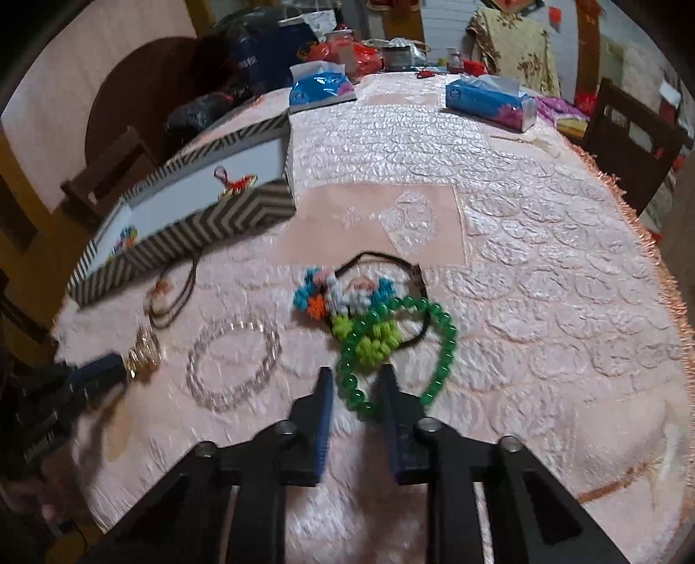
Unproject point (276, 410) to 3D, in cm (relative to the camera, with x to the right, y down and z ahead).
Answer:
(-3.8, 5.2, 12.7)

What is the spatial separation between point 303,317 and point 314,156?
0.217 m

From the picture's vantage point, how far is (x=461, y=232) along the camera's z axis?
0.170 m

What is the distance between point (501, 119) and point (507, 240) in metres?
0.280

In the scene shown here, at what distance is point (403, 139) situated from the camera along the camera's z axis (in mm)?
268

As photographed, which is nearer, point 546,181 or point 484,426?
point 484,426

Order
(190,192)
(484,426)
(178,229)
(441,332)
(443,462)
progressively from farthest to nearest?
(190,192), (178,229), (441,332), (484,426), (443,462)

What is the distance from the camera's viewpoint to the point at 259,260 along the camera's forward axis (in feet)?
0.616

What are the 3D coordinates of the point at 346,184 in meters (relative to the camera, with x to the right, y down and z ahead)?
(-0.003, -0.112, 0.224)

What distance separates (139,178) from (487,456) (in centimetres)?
112.0

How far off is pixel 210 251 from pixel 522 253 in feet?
0.804

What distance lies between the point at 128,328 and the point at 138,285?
5.2 centimetres

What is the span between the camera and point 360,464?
10.6 cm

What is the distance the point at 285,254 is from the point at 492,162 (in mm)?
228

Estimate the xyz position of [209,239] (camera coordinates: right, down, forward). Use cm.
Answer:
(-12.3, -6.0, 20.7)

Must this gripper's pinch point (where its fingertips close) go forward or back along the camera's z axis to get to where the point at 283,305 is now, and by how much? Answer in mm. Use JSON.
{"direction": "forward", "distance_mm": 32}

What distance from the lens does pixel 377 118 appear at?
32.5 cm

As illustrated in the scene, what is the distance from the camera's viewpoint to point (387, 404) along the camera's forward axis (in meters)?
0.099

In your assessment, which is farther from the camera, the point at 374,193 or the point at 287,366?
the point at 374,193

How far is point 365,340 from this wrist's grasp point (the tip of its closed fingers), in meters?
0.022

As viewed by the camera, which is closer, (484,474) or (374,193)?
(484,474)

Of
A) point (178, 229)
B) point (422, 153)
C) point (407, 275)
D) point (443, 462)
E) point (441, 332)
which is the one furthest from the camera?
point (422, 153)

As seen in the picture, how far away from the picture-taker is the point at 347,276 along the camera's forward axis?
0.543ft

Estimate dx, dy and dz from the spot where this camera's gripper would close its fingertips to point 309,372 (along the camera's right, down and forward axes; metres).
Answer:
(-0.022, -0.003, 0.006)

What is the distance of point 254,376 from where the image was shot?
0.456 ft

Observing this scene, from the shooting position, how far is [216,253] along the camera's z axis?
204 mm

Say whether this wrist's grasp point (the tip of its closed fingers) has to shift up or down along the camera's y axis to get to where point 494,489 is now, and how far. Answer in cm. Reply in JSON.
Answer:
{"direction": "down", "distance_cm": 2.0}
